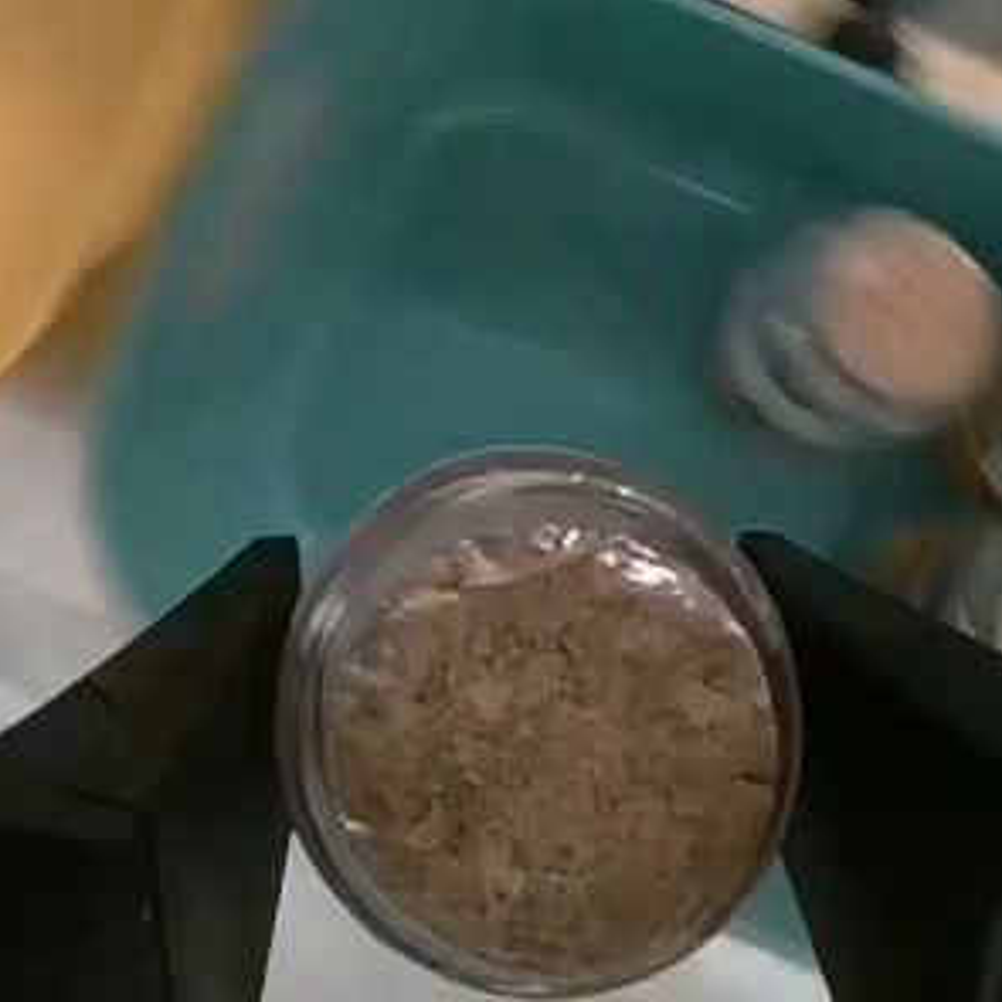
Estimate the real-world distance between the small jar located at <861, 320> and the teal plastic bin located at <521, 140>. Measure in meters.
0.094 meters
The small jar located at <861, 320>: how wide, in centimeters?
5.0 centimeters
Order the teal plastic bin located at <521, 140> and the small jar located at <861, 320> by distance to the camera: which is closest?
the small jar
